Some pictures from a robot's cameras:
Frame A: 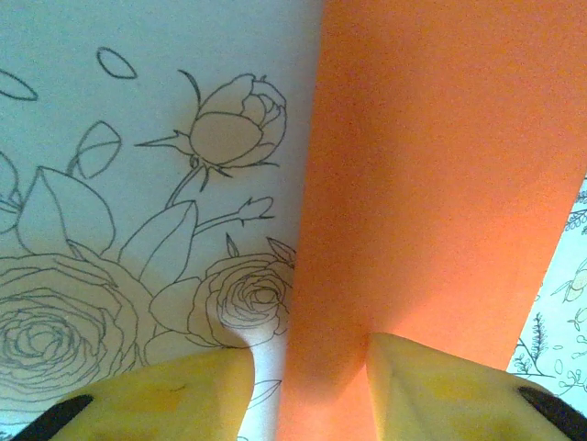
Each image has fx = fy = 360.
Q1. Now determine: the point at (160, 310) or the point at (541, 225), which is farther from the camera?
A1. the point at (541, 225)

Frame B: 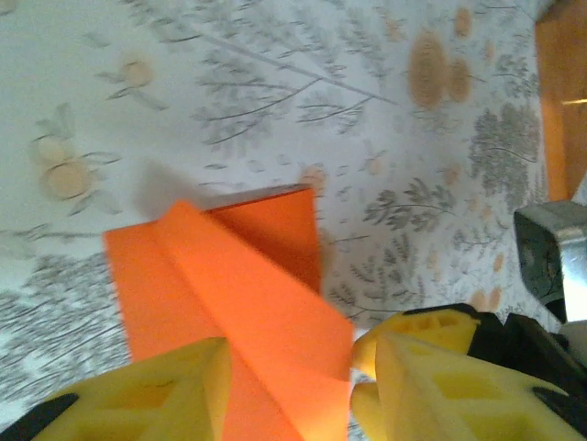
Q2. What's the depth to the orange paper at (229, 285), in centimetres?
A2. 14.5 centimetres

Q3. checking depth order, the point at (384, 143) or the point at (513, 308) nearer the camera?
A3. the point at (384, 143)

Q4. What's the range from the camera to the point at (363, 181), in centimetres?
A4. 20.4 centimetres

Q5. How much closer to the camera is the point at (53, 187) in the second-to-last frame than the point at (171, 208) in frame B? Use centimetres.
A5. 7.5 centimetres

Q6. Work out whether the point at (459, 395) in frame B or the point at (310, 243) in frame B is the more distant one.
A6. the point at (310, 243) in frame B

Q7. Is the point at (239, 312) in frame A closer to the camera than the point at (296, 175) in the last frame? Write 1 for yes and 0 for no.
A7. 1

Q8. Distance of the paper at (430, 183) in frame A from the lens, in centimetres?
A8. 8.6 centimetres

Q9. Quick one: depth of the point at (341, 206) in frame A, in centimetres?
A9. 8.1 centimetres

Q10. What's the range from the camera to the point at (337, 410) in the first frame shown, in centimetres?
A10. 10.7 centimetres

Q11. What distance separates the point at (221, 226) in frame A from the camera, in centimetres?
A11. 7.4 centimetres

